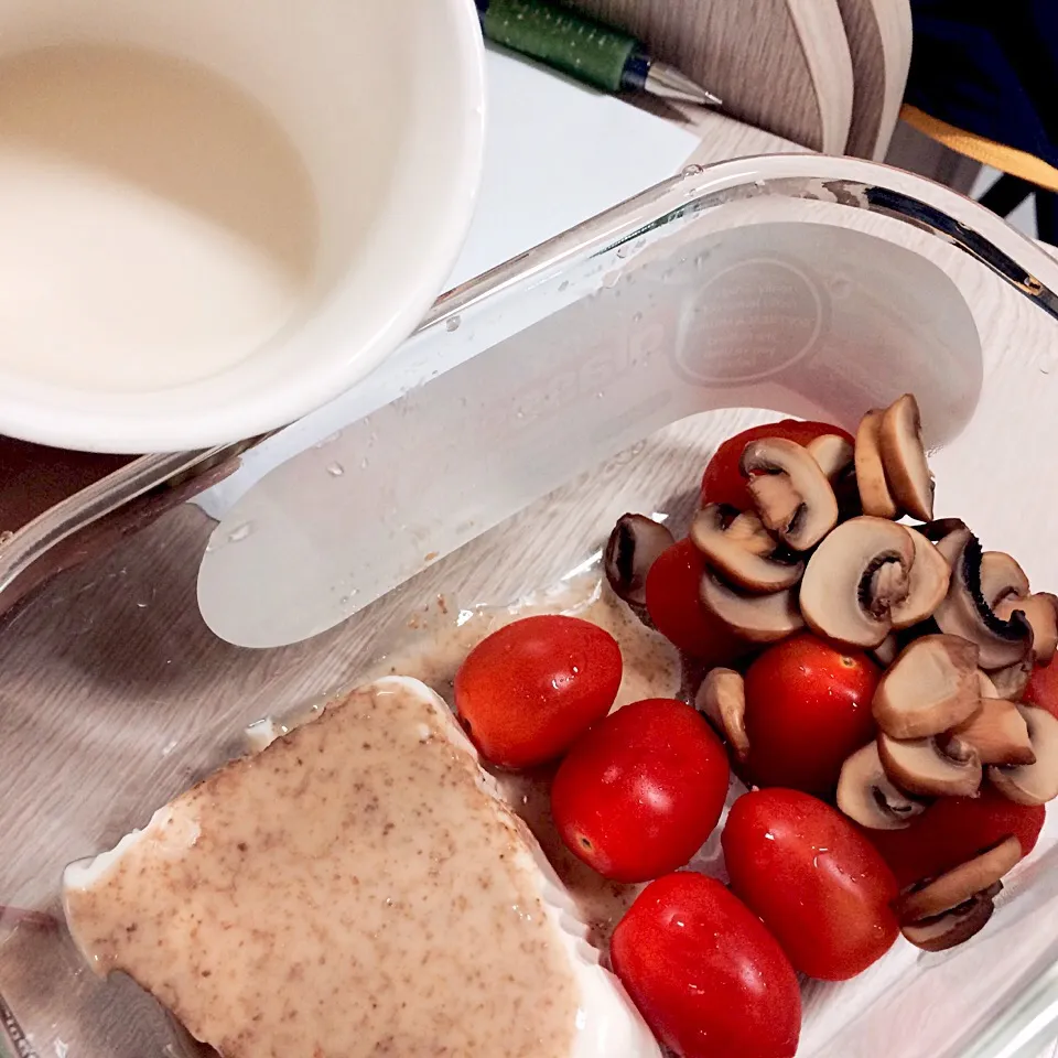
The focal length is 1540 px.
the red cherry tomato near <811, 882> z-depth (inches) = 9.7
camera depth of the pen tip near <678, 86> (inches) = 11.3
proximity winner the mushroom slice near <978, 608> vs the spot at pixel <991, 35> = mushroom slice near <978, 608>
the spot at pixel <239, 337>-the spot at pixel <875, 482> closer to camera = spot at pixel <239, 337>
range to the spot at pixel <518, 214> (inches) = 11.0
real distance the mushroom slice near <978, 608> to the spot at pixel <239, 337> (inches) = 5.0
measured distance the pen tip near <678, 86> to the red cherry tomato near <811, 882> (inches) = 5.7
